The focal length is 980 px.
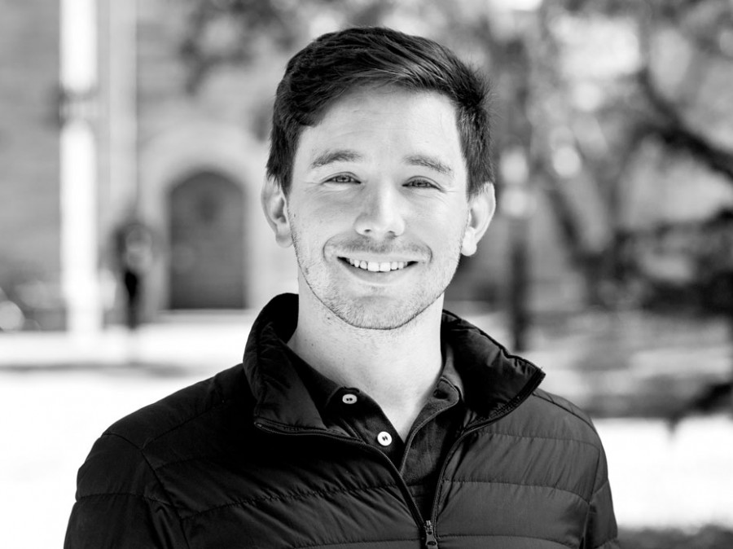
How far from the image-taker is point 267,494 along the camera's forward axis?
1869mm

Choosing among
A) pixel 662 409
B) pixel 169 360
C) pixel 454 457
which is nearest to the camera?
pixel 454 457

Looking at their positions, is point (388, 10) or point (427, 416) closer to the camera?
point (427, 416)

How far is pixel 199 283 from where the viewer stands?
22016mm

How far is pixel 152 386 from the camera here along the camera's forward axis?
11359mm

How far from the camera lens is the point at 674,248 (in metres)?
5.54

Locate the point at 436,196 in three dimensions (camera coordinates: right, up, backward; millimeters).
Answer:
(148, 164, -2074)

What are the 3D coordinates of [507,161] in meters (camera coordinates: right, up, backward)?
(1.85, 1.47, -12.86)

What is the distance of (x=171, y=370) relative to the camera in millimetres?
12867

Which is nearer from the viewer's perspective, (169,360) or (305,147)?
(305,147)

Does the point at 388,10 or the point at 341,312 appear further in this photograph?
the point at 388,10

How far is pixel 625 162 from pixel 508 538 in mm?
5905

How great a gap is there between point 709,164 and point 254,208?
16.9 metres

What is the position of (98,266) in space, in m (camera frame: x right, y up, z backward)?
(-5.13, 0.15, -18.81)

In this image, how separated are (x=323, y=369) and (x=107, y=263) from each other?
57.3 feet

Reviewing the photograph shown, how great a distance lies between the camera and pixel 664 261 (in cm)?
563

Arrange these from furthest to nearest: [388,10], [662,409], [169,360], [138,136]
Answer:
[138,136], [169,360], [388,10], [662,409]

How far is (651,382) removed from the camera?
11.9 m

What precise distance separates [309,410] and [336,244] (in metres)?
0.34

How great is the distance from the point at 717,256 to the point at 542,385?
18.2ft

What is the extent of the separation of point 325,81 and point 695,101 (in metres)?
6.56

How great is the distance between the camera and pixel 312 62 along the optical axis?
6.97ft

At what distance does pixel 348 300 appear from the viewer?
2033 millimetres
